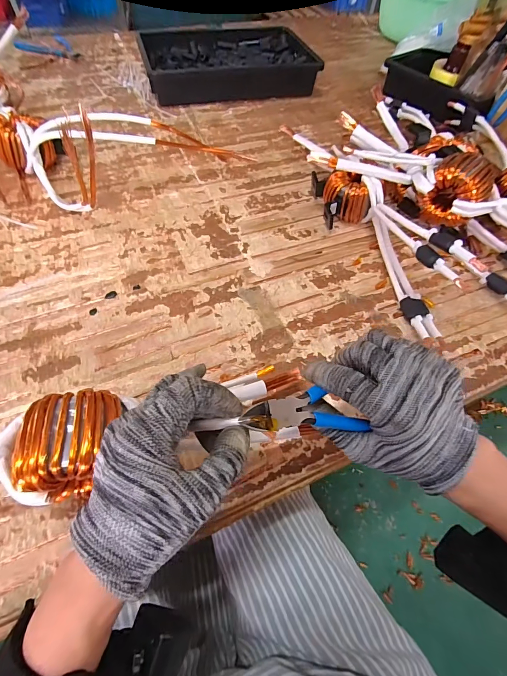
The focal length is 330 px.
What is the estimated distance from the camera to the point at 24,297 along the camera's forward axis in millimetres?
393

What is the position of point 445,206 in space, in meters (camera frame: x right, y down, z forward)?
(0.256, -0.175, 0.440)

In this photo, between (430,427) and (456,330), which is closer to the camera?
(430,427)

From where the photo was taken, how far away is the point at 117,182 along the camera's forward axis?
0.527m

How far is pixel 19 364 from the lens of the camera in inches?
13.59

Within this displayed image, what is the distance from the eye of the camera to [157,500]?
17.0 centimetres

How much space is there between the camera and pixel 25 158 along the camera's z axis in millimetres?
489

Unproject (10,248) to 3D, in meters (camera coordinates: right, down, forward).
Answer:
(-0.319, -0.117, 0.434)

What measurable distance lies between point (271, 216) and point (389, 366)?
0.357m

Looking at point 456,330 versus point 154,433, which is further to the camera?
point 456,330

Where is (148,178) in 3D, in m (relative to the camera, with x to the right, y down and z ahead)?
(-0.172, -0.261, 0.541)

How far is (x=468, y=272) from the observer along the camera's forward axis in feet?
1.483

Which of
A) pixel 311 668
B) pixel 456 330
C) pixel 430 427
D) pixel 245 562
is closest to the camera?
pixel 430 427

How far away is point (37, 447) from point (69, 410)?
28mm

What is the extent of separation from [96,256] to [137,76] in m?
0.575

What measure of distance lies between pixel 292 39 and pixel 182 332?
86.5cm

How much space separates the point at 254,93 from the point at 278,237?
0.475 meters

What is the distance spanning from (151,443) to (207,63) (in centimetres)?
90.7

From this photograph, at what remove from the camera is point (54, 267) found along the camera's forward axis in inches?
16.57

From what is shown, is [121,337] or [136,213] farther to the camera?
[136,213]

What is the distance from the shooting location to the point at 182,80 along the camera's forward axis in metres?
0.672

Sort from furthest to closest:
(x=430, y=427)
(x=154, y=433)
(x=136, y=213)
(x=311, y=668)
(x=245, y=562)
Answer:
(x=136, y=213)
(x=245, y=562)
(x=311, y=668)
(x=430, y=427)
(x=154, y=433)

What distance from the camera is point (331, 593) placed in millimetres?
339
